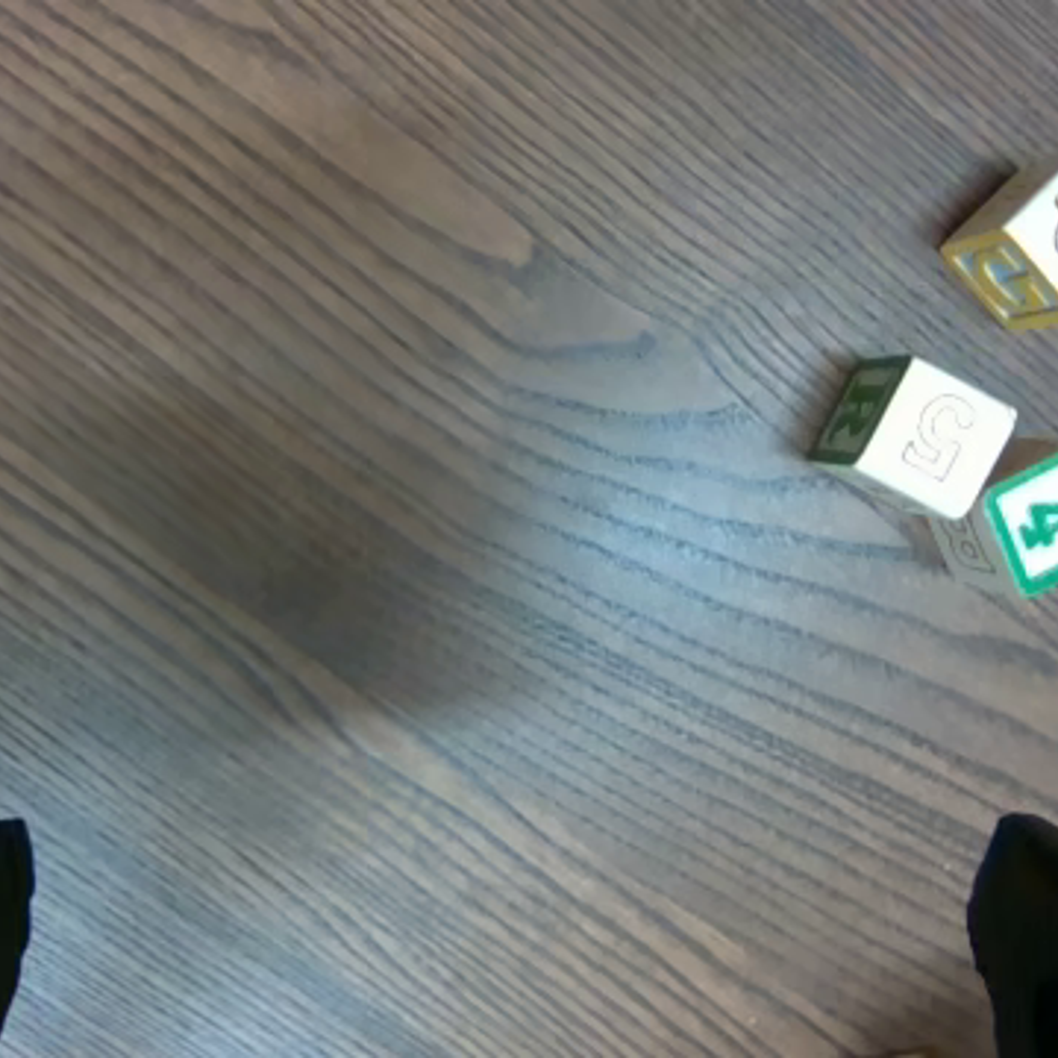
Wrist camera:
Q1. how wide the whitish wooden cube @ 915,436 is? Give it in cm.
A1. About 3.9 centimeters, judging by the image.

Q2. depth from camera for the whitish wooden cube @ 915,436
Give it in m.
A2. The camera is 0.226 meters from the whitish wooden cube @ 915,436.

